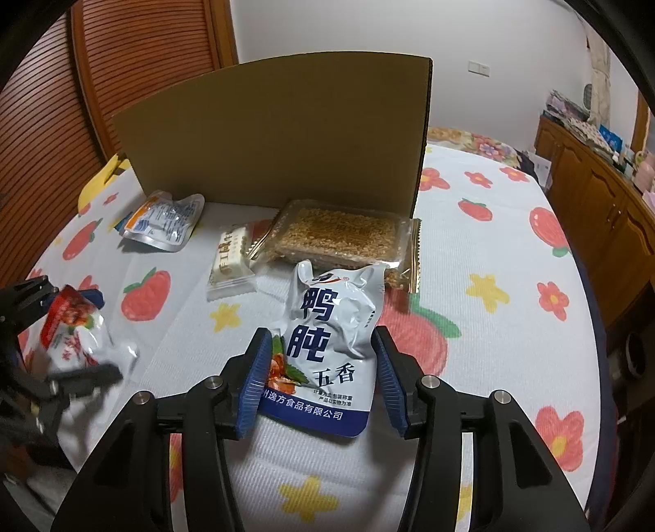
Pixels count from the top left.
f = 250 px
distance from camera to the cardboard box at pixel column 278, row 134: 0.151 m
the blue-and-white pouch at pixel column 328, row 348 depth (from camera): 0.106 m
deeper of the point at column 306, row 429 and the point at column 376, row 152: the point at column 376, row 152
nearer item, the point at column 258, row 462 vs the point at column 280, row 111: the point at column 258, row 462
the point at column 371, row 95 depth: 0.114 m
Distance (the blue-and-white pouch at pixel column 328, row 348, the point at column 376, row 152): 0.117 m
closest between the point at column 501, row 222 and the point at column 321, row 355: the point at column 321, row 355
